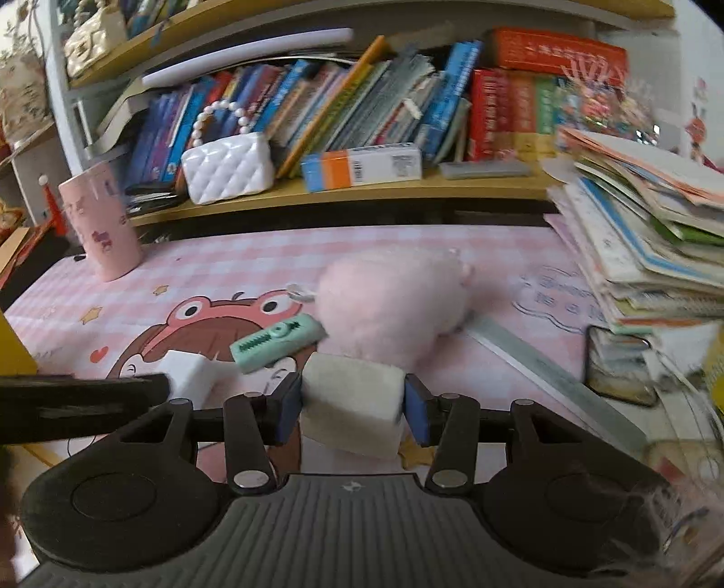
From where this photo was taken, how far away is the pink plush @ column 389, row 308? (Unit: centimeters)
Roughly 18 centimeters
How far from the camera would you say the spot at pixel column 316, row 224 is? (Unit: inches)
Roughly 18 inches
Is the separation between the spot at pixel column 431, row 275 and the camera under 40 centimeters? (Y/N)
Y
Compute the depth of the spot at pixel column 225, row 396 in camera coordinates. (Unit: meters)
Roughly 0.22 meters
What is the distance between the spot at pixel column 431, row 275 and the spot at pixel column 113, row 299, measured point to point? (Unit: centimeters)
Roughly 39 centimeters
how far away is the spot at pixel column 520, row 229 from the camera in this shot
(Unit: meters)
Roughly 0.36 meters
